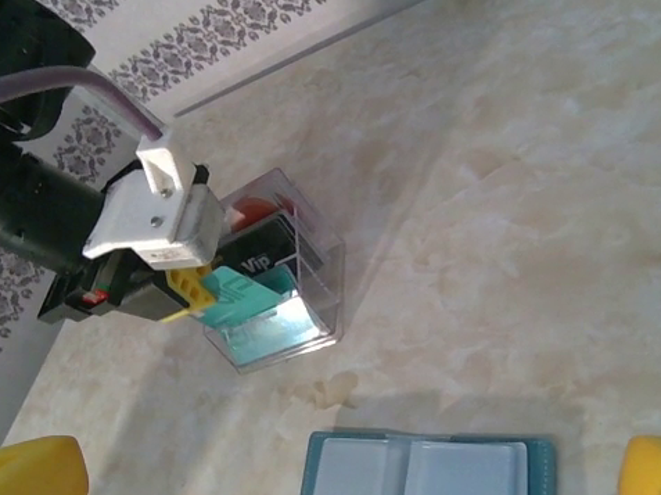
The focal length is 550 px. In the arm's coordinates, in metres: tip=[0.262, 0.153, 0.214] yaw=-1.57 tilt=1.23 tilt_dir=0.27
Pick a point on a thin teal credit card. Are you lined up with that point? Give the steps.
Thin teal credit card: at (234, 291)
Going straight down, the gripper lands: below the picture
Offset right in the picture ≈ -0.208 m
Offset up in the picture ≈ 0.206 m
Picture right, in the arm's axes = (cos(yaw), sin(yaw)) = (cos(-1.57), sin(-1.57)) = (0.001, -1.000)
Picture up, in the arm's axes = (-sin(yaw), cos(yaw)) = (1.000, 0.001)
Move = offset right * picture right + offset up * picture up = -0.208 * (0.001, -1.000) + 0.206 * (1.000, 0.001) = (0.206, 0.208) m
New position = tip + move = (0.262, 0.153) + (0.206, 0.208) = (0.468, 0.361) m
Length of the move = sqrt(0.206^2 + 0.208^2) = 0.293 m
Lined up (within 0.02 m)? 0.293 >= 0.02, so no
